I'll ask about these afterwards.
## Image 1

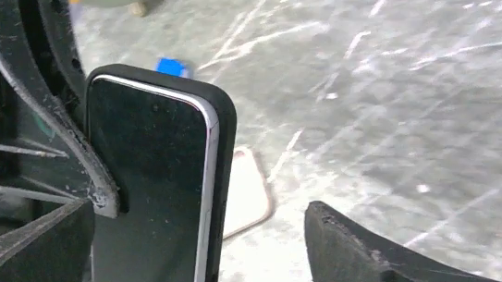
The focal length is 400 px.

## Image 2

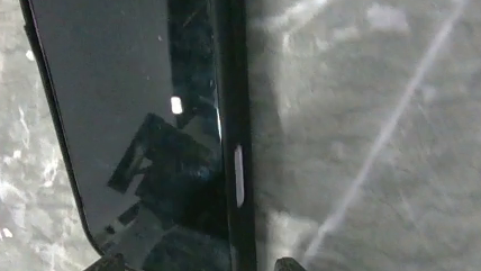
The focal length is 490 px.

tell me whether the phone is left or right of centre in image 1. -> Left.
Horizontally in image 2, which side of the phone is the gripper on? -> Right.
